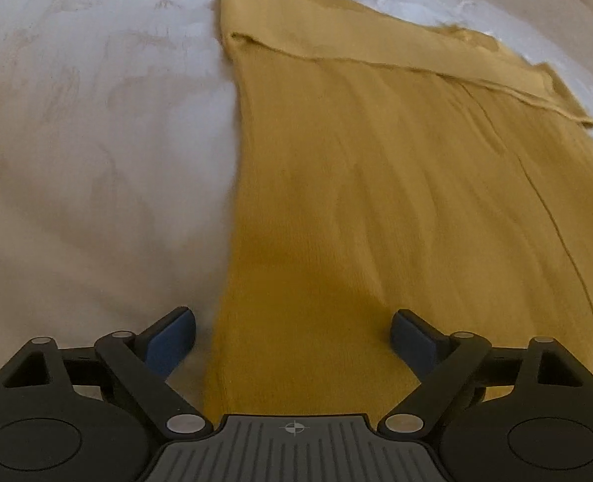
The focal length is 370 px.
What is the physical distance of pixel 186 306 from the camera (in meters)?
0.140

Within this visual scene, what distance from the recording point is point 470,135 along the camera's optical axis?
0.830 feet

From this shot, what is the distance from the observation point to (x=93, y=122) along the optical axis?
188 millimetres

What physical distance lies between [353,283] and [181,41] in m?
0.236

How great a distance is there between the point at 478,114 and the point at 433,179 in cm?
12.1

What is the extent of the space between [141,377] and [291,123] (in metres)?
0.176

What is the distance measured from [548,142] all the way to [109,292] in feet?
1.176

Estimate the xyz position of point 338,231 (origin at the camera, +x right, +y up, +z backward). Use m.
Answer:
(0.019, 0.005, -0.174)

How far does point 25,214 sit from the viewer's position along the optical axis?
145 millimetres

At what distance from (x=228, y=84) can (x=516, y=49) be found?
19.29 inches

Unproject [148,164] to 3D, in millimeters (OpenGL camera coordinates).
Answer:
(-76, 39, -177)

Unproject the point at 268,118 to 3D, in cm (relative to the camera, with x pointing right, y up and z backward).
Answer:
(-1.7, 7.3, -21.5)

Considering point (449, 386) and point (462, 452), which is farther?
point (449, 386)

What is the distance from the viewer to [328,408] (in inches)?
5.00

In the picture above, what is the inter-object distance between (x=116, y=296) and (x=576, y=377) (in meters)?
0.155

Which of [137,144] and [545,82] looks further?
[545,82]

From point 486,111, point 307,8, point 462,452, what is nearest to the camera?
point 462,452

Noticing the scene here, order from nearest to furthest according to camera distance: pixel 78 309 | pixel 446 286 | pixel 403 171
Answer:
pixel 78 309, pixel 446 286, pixel 403 171

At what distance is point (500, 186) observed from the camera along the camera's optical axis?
0.220m

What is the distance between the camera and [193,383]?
0.413 ft

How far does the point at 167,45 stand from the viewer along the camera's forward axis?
0.830 feet

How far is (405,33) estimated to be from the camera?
0.358 metres

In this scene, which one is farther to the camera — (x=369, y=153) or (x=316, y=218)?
(x=369, y=153)
